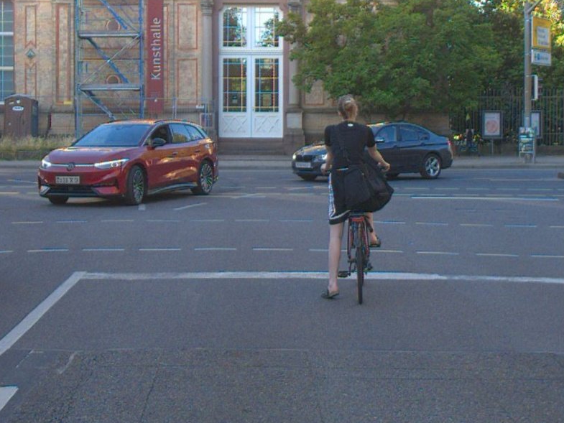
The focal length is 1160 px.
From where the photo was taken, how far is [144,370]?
7298 mm

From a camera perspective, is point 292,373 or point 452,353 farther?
point 452,353

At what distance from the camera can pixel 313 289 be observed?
426 inches

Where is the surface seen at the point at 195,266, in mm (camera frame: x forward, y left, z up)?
(12536, 930, -563)

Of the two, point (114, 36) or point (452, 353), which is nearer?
point (452, 353)

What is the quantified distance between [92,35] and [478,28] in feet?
50.2

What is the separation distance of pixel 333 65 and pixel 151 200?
74.7 feet

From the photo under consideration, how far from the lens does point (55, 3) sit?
4698 centimetres

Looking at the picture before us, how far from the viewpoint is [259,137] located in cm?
4796

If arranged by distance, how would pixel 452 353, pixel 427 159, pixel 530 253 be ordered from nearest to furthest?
pixel 452 353 < pixel 530 253 < pixel 427 159

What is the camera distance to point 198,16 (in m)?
47.2

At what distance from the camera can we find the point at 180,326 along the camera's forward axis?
8937 millimetres

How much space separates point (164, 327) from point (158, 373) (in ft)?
4.98

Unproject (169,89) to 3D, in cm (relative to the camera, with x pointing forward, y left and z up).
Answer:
(4736, 464, 478)

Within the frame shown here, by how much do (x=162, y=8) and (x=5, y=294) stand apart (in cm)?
3421

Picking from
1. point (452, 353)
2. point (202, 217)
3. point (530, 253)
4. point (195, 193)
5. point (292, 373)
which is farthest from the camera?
point (195, 193)

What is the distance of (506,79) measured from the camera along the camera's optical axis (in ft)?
167

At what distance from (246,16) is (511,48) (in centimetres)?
1204

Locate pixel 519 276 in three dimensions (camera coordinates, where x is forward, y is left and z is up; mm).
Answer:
(12099, -2454, -633)

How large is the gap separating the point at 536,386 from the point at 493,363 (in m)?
0.77

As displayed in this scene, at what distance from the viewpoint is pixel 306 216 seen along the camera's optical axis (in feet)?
63.1

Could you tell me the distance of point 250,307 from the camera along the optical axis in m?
9.84

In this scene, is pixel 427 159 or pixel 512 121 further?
pixel 512 121
